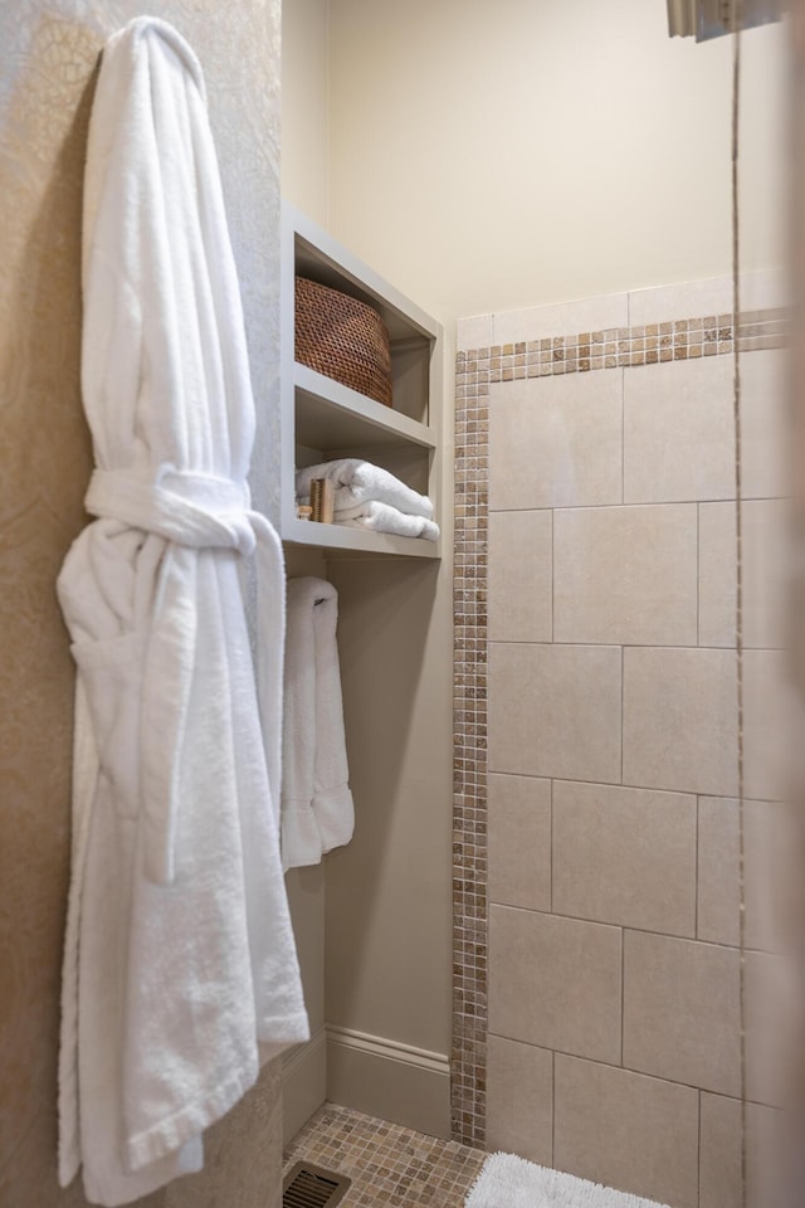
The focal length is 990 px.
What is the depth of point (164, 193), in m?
1.126
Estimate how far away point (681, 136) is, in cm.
195.7
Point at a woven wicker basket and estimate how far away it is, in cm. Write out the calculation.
Location: (342, 340)
Edges: (296, 279), (390, 405)
Apparent span = √((390 - 296)² + (405 - 279)²) = 157 px
Actual span ≈ 29.2 cm
Distance = focal length · actual span / apparent span = 990 · 29.2 / 157 = 184.1 cm
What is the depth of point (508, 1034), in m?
2.125
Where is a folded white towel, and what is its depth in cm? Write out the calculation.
Location: (312, 729)
Edges: (310, 578), (315, 862)
Apparent span = √((315 - 310)² + (862 - 578)²) = 284 px
Actual span ≈ 58.8 cm
Distance = focal length · actual span / apparent span = 990 · 58.8 / 284 = 205.0 cm
